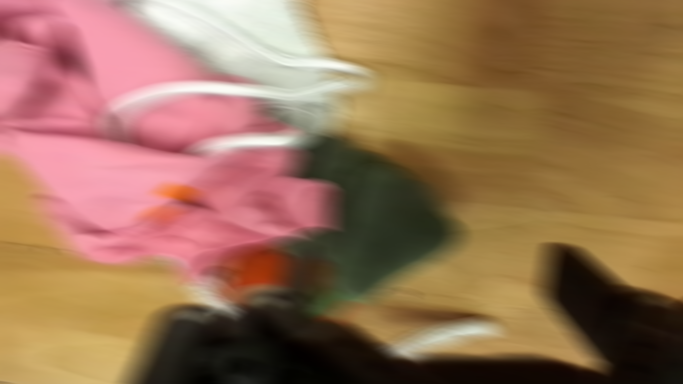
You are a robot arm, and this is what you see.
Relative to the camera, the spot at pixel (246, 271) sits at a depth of 26.8 centimetres.
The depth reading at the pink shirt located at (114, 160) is 25.1 centimetres.
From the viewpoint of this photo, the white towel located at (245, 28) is 26.2 centimetres away.
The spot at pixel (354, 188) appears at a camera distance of 25.8 centimetres.
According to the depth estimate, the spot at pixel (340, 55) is 27.9 centimetres from the camera.
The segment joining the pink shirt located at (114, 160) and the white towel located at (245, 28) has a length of 10.7 centimetres.
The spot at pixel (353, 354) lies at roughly 8.8 centimetres from the camera.
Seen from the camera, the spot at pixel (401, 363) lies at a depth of 8.5 centimetres.
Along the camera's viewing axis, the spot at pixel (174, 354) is 9.4 centimetres out.
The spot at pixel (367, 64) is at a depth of 27.8 centimetres.
